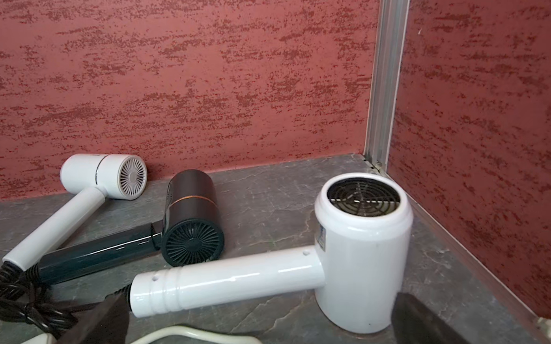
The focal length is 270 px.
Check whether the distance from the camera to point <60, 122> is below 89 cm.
Yep.
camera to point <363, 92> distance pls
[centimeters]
49.8 cm.
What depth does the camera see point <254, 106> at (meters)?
0.466 m.
